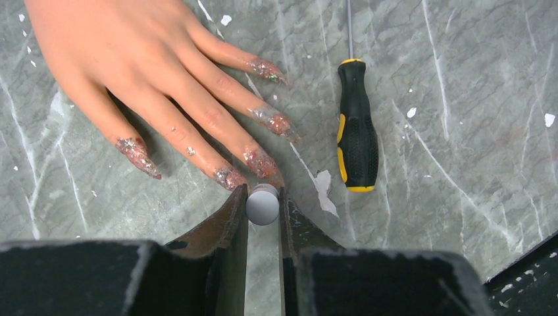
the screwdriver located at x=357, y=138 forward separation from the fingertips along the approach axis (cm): 3.9
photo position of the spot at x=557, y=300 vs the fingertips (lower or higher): lower
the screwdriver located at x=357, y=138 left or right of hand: right
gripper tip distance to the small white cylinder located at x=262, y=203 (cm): 2.3
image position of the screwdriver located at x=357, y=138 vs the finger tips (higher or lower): higher
